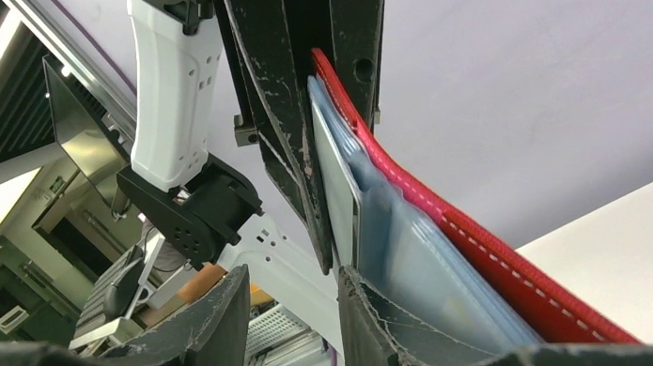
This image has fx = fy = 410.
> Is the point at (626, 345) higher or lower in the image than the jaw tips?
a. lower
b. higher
a
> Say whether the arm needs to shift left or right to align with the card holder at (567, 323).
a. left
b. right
b
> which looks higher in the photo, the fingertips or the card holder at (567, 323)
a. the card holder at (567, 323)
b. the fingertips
b
